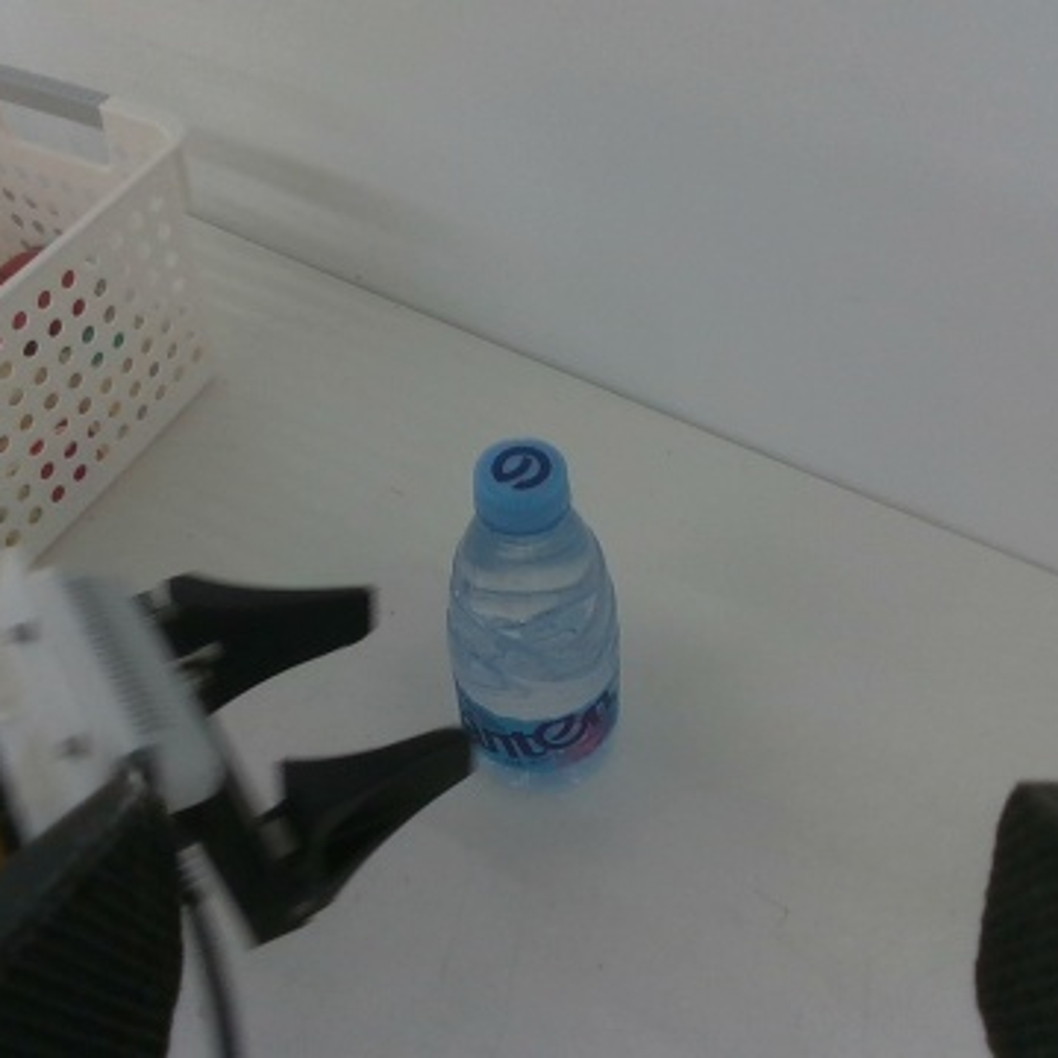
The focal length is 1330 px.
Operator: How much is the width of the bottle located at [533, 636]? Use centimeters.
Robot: 6.1 cm
